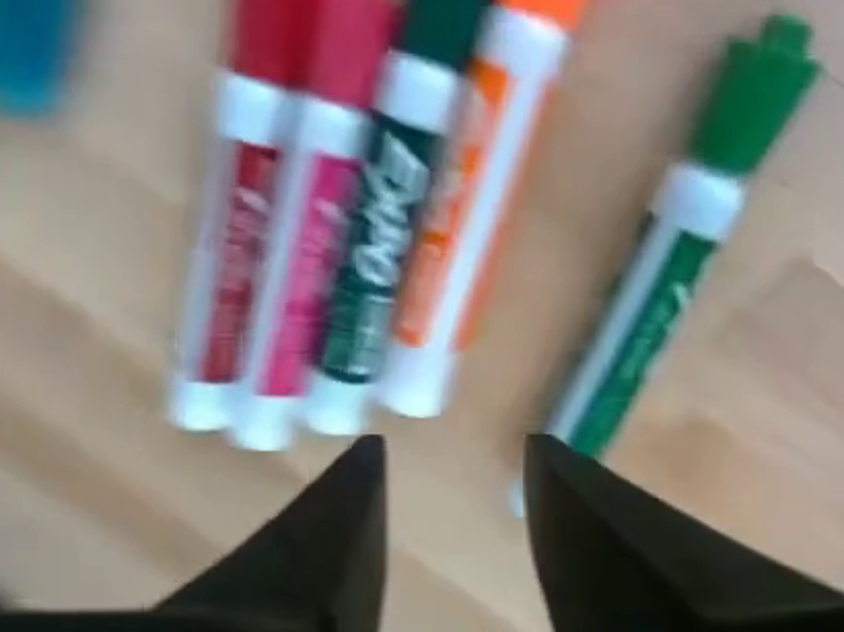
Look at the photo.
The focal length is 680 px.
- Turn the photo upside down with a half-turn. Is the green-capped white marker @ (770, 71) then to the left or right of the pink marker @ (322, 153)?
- Left.
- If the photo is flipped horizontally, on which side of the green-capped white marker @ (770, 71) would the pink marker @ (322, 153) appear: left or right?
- Right.
